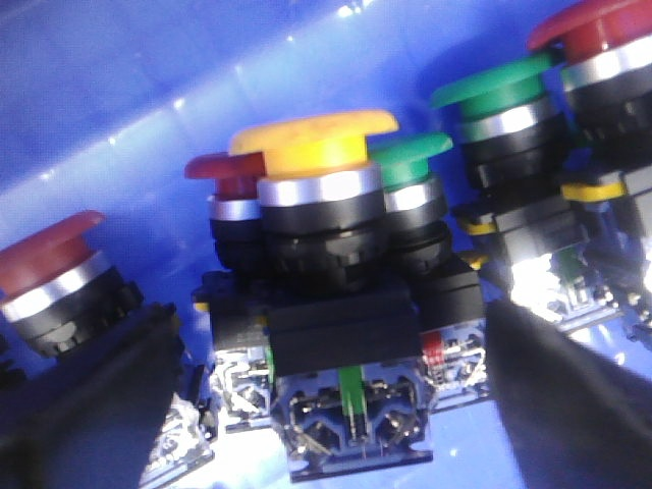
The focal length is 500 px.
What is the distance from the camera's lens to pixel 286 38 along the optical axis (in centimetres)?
15.9

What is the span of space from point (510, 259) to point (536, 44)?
5.6 cm

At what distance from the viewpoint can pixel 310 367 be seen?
10.8cm

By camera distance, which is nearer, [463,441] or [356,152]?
[356,152]

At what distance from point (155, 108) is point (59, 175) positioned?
0.120 feet

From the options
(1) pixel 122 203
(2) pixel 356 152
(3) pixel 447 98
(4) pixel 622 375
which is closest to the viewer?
(4) pixel 622 375

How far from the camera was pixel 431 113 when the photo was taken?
0.538 ft

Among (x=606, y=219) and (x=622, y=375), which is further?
(x=606, y=219)

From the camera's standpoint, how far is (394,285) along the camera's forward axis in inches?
4.41

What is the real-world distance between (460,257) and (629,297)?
0.147ft

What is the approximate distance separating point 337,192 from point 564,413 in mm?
57

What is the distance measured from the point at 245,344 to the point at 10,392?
0.067m

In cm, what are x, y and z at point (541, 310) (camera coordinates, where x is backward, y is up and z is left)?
(-14.3, -2.5, -6.1)

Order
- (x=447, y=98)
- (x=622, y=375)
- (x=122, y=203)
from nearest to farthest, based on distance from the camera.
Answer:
1. (x=622, y=375)
2. (x=447, y=98)
3. (x=122, y=203)

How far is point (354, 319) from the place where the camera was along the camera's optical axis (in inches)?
4.28

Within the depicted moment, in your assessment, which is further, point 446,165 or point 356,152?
point 446,165

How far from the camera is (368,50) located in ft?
0.529

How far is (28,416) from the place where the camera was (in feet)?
0.215

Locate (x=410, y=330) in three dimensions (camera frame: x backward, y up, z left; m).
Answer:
(-0.109, -0.024, -0.018)

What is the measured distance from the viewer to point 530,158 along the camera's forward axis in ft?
0.450

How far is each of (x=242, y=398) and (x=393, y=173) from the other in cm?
7.6

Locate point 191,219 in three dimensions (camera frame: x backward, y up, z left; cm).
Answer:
(-16.2, 0.1, 4.4)

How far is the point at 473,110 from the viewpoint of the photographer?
140 mm
